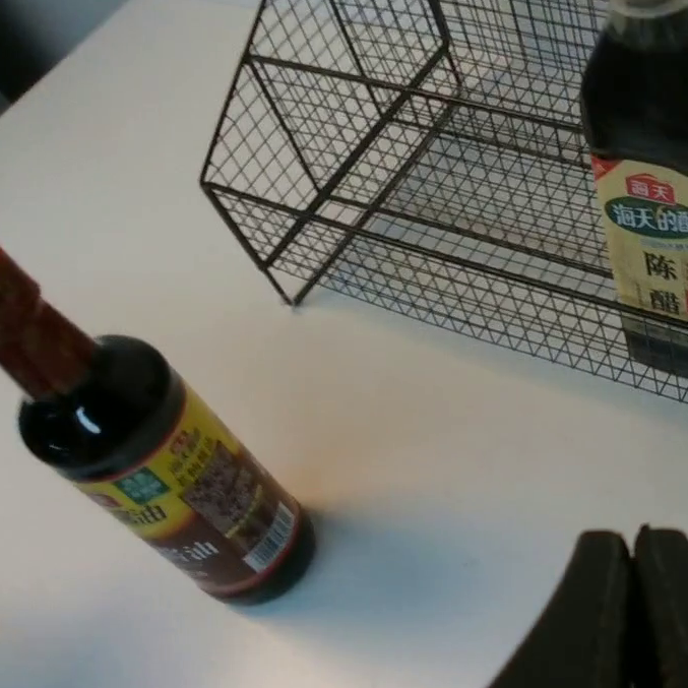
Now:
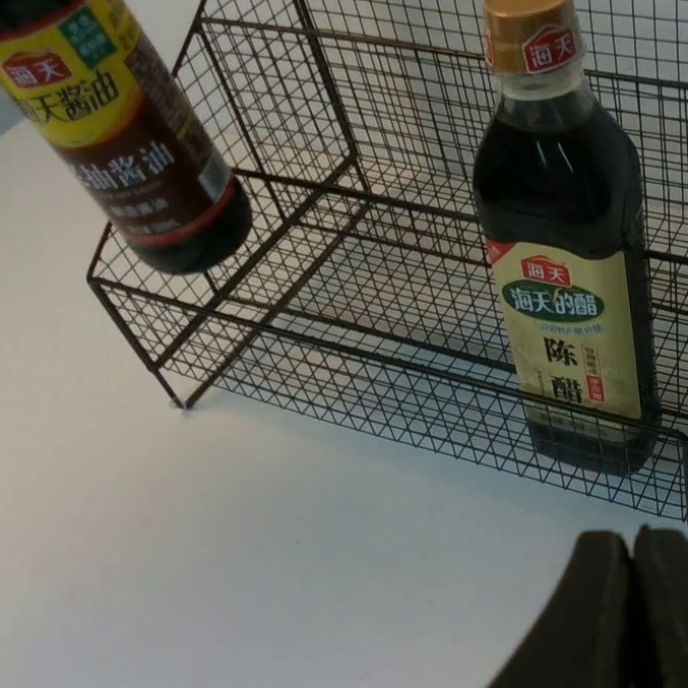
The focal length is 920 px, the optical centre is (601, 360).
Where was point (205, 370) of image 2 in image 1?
[312, 270]
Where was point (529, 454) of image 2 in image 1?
[624, 361]
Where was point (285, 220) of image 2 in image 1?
[381, 116]
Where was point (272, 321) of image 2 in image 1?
[373, 222]
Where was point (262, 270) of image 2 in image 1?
[362, 169]
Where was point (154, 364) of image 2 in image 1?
[264, 263]
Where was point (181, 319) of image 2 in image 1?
[287, 222]
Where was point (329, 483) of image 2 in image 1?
[434, 381]
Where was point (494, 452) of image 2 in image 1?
[589, 358]
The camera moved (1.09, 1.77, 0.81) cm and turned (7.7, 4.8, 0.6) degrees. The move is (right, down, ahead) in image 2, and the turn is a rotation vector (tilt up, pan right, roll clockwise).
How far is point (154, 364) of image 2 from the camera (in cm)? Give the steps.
Same point in image 1: (264, 263)
Lens distortion: small
With the camera's turn undone = (264, 263) rotated by (-7.7, -4.8, -0.6) degrees = (175, 390)
Parallax in y = 390 - 364 = 26 px
Pixels from centre = 390 - 360 = 30 px
Depth = (focal length * move down - pixels from centre * move ahead) / parallax = (920 * 1.77 - 30 * 0.81) / 26 = (1628.4 - 24.3) / 26 = 1604.1 / 26 = 61.7 cm
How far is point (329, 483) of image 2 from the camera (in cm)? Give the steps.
Same point in image 1: (434, 381)
Lens distortion: small
With the camera's turn undone = (434, 381) rotated by (-7.7, -4.8, -0.6) degrees = (351, 510)
Parallax in y = 510 - 483 = 27 px
Pixels from centre = 510 - 360 = 150 px
Depth = (focal length * move down - pixels from centre * move ahead) / parallax = (920 * 1.77 - 150 * 0.81) / 27 = (1628.4 - 121.5) / 27 = 1506.9 / 27 = 55.8 cm
